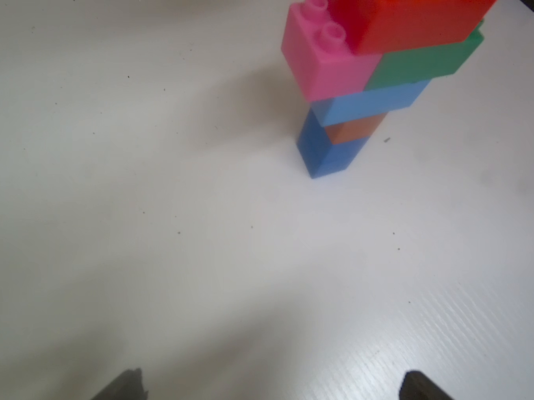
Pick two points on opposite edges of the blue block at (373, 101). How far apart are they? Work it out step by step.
Real size ≈ 6.0 cm
Edge pixels: (315, 114), (421, 92)
Size in the image = √((421 − 315)² + (114 − 92)²) = 108 px
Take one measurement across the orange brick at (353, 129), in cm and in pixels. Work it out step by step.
Real size ≈ 3.3 cm
Edge pixels: (328, 135), (379, 124)
Size in the image = √((379 − 328)² + (135 − 124)²) = 52 px
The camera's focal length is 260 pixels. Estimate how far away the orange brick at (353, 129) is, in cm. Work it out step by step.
Distance = focal length × real size / size in the image = 260 × 3.3 / 52 = 16.5 cm
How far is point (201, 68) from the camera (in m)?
0.205
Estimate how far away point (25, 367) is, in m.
0.128
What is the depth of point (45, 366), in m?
0.129
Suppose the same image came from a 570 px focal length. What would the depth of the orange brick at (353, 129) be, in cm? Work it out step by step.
Distance = focal length × real size / size in the image = 570 × 3.3 / 52 = 36.2 cm
